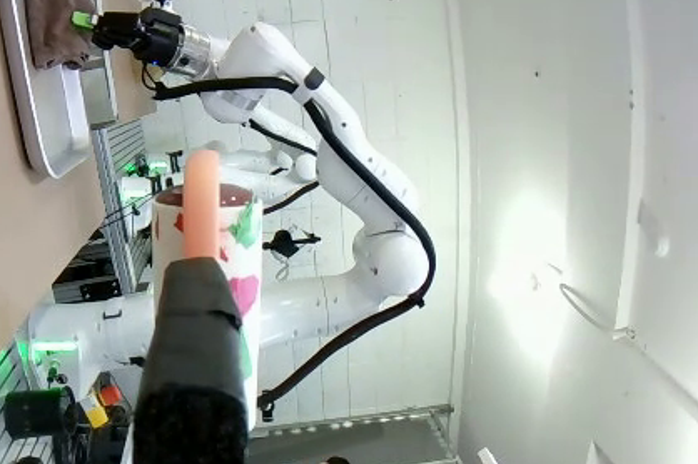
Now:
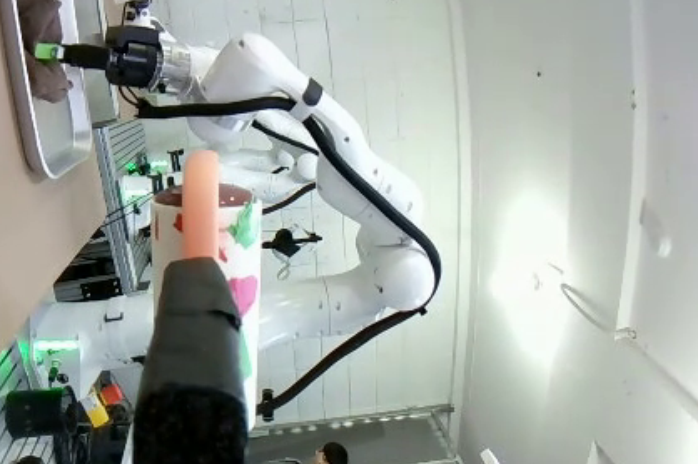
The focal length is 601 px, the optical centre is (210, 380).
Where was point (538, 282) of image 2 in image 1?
[537, 283]
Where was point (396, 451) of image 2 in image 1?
[395, 451]
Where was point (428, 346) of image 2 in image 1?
[427, 347]
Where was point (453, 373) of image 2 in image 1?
[452, 373]
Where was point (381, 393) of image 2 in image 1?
[380, 393]
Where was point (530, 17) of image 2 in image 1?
[528, 17]
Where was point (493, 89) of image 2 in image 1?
[491, 89]
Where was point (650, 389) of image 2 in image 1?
[649, 389]
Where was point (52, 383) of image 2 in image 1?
[51, 383]
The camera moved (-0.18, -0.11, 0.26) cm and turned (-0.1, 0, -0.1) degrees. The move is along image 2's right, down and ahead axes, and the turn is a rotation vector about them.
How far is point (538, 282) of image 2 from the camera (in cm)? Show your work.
Same point in image 1: (537, 283)
Lens distortion: too large to triangulate
Depth ≈ 303.5 cm
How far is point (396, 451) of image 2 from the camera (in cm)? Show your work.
Same point in image 1: (395, 451)
Lens distortion: small
With the camera's turn undone = (395, 451) rotated by (0.1, 0, 0.1) degrees = (395, 450)
Parallax in x = 395 - 396 = -1 px, too small to triangulate
Depth ≈ 446.5 cm
